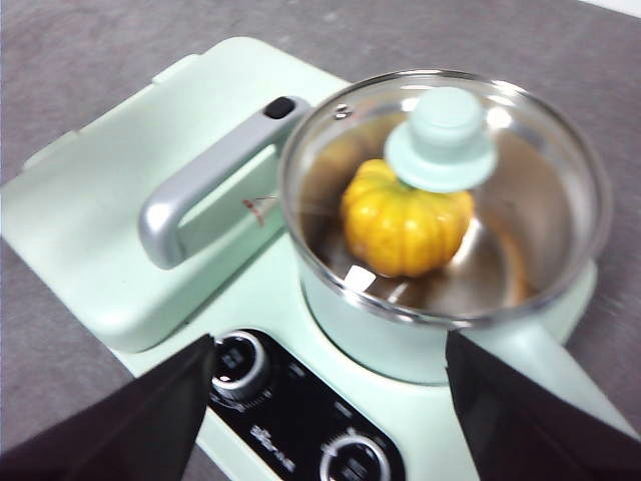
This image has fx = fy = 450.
Which is nearer to us in this shot, the lid near 441,151 or the pumpkin near 405,229?

The lid is closer.

Which is nearer to us in this shot, the point at 353,394 or the point at 605,91?

The point at 353,394 is closer.

Which is nearer to us in this shot, the point at 304,71 or the point at 220,203?

The point at 220,203 is closer.

Which is nearer to us in this shot, the point at 183,289 or the point at 619,113?

The point at 183,289 is closer.

Looking at this photo, what's the depth of the point at 495,301?

The point at 495,301 sits about 27.0 centimetres away.

In three-dimensional space, how far apart are the pumpkin near 405,229 and the lid near 441,151?

It's about 7.4 centimetres.

